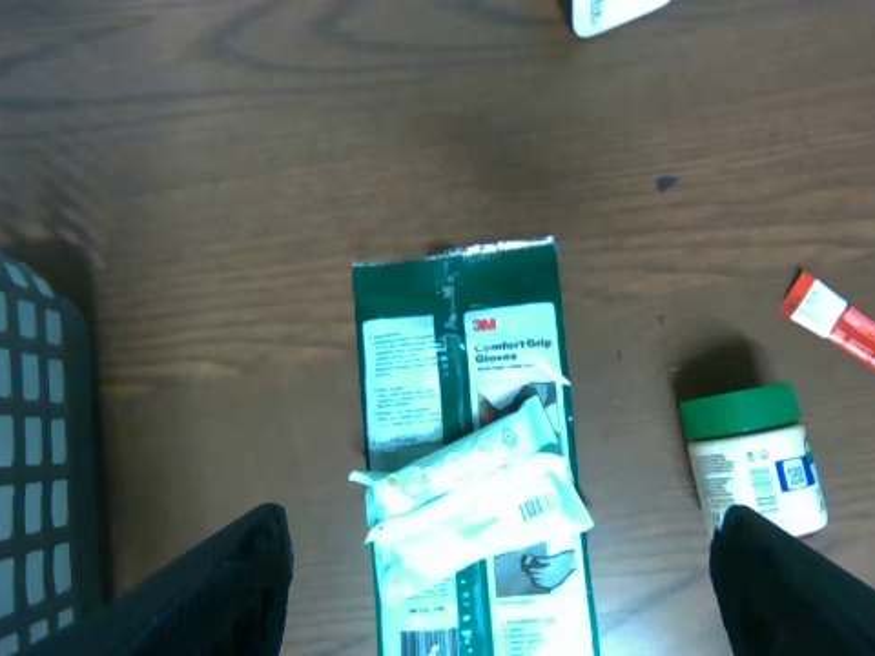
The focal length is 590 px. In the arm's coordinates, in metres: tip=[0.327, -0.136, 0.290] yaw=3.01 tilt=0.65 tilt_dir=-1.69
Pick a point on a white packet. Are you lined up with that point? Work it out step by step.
White packet: at (514, 509)
Spot straight below the gripper: (498, 471)
Offset right in the image ≈ 0.010 m
Offset up in the image ≈ -0.022 m
Image right, in the arm's axes = (cos(yaw), sin(yaw)) = (cos(3.01), sin(3.01)) = (-0.991, 0.131)
Image up, in the arm's axes = (-sin(yaw), cos(yaw)) = (-0.131, -0.991)
Move = offset right * image right + offset up * image up = 0.010 * (-0.991, 0.131) + (-0.022) * (-0.131, -0.991) = (-0.007, 0.023) m
Goal = tip + move = (0.327, -0.136) + (-0.007, 0.023) = (0.320, -0.113) m
Distance to move = sqrt((-0.007)^2 + 0.023^2) = 0.024 m
Lined up (within 0.02 m)? 0.024 >= 0.02, so no
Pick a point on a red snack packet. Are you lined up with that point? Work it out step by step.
Red snack packet: at (813, 307)
Spot straight below the gripper: (498, 471)
Offset right in the image ≈ 0.211 m
Offset up in the image ≈ 0.107 m
Image right, in the arm's axes = (cos(yaw), sin(yaw)) = (cos(3.01), sin(3.01)) = (-0.991, 0.131)
Image up, in the arm's axes = (-sin(yaw), cos(yaw)) = (-0.131, -0.991)
Move = offset right * image right + offset up * image up = 0.211 * (-0.991, 0.131) + 0.107 * (-0.131, -0.991) = (-0.223, -0.078) m
Goal = tip + move = (0.327, -0.136) + (-0.223, -0.078) = (0.104, -0.214) m
Distance to move = sqrt((-0.223)^2 + (-0.078)^2) = 0.236 m
Lined up (within 0.02 m)? 0.236 >= 0.02, so no
